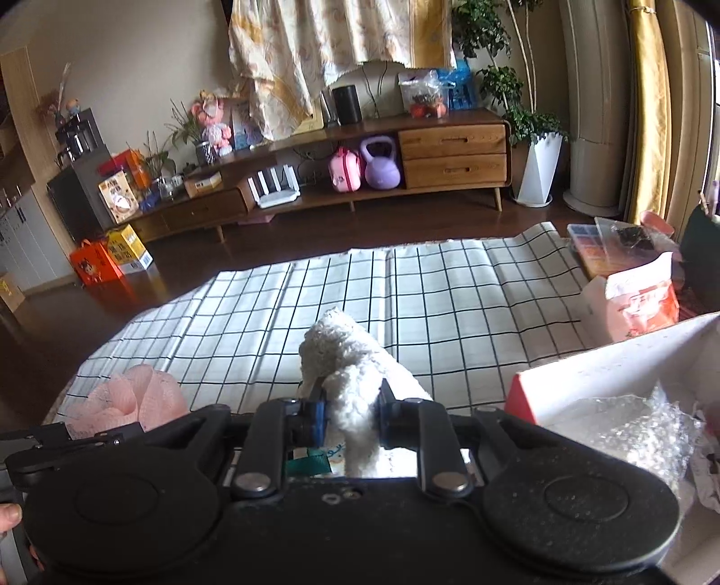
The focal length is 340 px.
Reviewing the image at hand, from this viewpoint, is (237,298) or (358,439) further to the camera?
(237,298)

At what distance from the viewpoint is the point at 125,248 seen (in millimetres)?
1715

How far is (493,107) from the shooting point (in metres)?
1.33

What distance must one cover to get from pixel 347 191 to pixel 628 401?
1.51m

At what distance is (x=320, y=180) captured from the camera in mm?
1718

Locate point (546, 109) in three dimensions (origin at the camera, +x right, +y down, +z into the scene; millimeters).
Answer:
(925, -948, 1211)

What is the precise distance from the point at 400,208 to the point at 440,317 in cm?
134.2

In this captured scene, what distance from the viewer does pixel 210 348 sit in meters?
0.45

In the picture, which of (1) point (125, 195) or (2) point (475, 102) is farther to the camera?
(1) point (125, 195)

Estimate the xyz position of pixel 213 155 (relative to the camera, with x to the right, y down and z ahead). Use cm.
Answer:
(-76.2, -82.4, 158.4)

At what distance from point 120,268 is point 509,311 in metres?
2.30

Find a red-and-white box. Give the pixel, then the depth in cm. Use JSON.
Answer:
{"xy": [607, 382], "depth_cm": 22.7}

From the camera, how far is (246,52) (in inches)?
46.84

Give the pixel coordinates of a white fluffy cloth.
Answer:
(349,360)

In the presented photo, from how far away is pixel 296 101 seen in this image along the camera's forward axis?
4.668ft

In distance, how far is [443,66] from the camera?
1198mm

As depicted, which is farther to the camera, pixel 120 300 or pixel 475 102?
pixel 120 300

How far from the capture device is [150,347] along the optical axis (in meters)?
0.48

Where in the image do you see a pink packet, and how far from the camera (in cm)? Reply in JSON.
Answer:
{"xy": [639, 301], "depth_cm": 25.9}

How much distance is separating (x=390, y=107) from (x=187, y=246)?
1.45 metres
